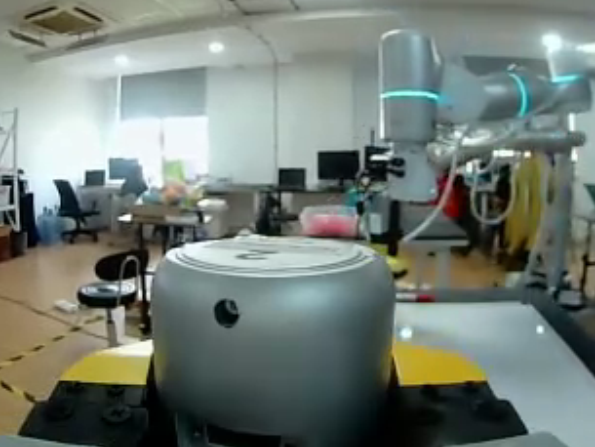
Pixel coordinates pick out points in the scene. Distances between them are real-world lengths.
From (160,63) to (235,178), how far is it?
1.831 metres

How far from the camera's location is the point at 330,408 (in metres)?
0.073

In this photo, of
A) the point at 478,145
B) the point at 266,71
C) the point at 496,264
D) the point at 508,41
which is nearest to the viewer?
the point at 478,145

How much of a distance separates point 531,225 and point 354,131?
2372 mm

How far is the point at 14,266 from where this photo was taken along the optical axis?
11.457 ft

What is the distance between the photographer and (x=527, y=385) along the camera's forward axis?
1.502 ft

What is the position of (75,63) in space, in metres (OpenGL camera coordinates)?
(-3.012, 2.085, -4.684)

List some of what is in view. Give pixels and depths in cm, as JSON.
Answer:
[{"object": "inspection probe", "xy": [272, 389], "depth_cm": 7.1}]

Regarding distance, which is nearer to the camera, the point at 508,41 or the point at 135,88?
the point at 508,41

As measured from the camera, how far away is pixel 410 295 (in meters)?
0.856

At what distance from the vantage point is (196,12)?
150.67 inches

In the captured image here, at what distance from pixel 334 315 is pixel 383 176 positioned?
24.76 inches

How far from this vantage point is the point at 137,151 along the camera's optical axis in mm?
5318

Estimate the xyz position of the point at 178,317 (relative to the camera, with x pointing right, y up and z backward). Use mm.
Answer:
(-23, -18, -76)

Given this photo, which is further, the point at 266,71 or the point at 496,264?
the point at 266,71

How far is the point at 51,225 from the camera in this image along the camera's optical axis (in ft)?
15.300

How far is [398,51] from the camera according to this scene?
0.617 metres

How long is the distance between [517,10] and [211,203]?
136.47 inches
